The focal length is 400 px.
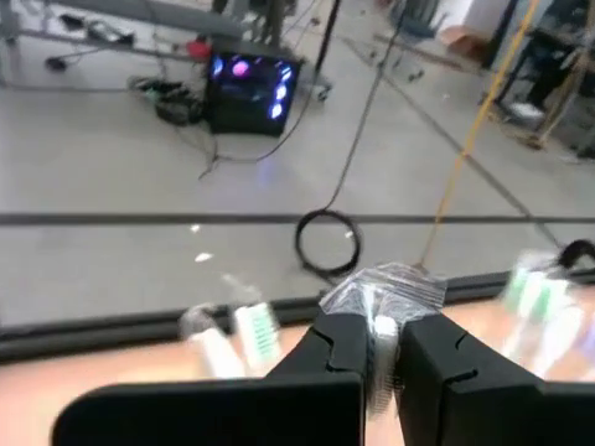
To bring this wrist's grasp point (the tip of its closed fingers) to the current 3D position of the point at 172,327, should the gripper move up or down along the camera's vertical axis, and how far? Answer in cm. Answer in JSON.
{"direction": "down", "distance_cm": 6.5}

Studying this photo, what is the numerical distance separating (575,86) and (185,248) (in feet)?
13.947

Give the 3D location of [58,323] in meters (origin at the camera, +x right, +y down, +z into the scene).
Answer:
(-0.175, 0.075, 0.313)

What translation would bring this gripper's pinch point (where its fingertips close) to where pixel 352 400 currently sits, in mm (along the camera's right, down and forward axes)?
(-17, -4, -72)

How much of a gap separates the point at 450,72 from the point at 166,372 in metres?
5.613

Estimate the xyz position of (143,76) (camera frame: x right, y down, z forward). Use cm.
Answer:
(-97.2, -93.4, 266.5)

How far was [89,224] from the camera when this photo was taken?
1602 mm

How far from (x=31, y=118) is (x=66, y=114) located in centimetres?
14.9

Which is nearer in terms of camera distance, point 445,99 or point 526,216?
point 526,216

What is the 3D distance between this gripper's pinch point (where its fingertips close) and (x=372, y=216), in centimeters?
206.3

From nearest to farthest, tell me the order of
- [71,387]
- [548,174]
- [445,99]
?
[71,387] → [548,174] → [445,99]

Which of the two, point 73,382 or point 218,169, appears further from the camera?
point 218,169

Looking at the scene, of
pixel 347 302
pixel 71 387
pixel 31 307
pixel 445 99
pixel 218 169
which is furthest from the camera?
pixel 445 99

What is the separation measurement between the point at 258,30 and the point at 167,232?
5.023 feet

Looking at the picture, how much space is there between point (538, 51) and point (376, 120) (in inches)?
93.54

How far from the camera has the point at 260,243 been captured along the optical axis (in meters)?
1.748

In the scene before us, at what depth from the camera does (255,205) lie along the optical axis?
6.417ft

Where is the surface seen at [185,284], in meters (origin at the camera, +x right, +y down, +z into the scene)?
(-0.398, 0.221, 1.487)

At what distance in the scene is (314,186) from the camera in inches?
86.90

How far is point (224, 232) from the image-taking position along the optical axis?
175.0 centimetres

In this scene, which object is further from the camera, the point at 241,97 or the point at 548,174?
the point at 548,174

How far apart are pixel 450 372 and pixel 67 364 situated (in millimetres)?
323

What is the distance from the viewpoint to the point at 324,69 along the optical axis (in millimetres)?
3759

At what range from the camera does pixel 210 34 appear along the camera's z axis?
2262 mm

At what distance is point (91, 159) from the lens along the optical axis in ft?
6.294

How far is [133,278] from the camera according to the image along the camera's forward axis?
1.455 m

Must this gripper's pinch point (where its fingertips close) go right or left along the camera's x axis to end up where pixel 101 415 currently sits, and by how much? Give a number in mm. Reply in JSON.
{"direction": "left", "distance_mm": 39}
